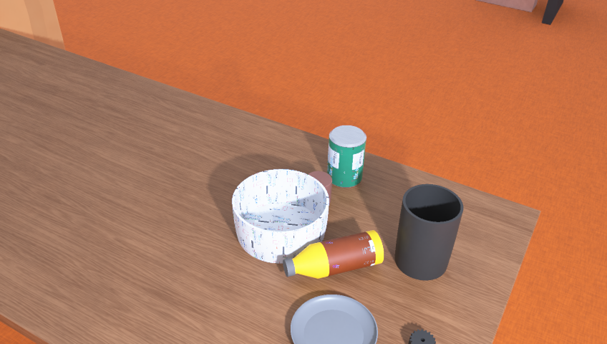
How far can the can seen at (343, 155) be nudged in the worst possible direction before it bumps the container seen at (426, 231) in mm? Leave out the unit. 177
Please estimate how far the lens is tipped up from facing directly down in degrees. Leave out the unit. 52
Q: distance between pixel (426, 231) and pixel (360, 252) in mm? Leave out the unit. 123
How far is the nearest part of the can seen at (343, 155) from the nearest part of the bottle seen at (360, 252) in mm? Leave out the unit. 166
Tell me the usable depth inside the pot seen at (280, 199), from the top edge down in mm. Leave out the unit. 77
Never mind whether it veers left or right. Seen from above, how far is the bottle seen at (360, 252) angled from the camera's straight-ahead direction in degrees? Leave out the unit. 71
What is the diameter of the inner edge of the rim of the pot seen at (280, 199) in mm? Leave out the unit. 166
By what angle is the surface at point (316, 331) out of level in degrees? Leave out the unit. 0
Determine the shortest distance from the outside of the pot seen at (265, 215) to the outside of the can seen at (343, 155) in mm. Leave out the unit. 83
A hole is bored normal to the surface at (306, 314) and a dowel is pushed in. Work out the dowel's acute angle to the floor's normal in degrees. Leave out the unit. 22
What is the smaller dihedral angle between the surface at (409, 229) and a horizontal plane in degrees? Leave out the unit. 90
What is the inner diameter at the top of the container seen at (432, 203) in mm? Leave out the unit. 90
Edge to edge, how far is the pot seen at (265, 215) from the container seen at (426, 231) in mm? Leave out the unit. 127
